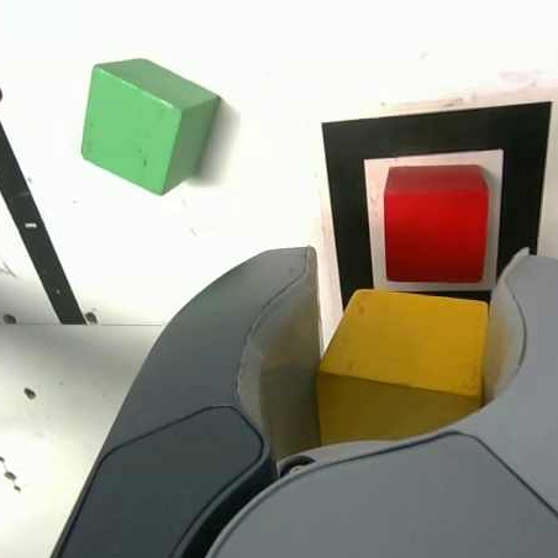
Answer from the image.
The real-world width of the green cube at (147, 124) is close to 2.2 inches.
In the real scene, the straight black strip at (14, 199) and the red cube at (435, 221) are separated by 9.3 inches, point to point.
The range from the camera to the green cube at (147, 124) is 7.7 inches.
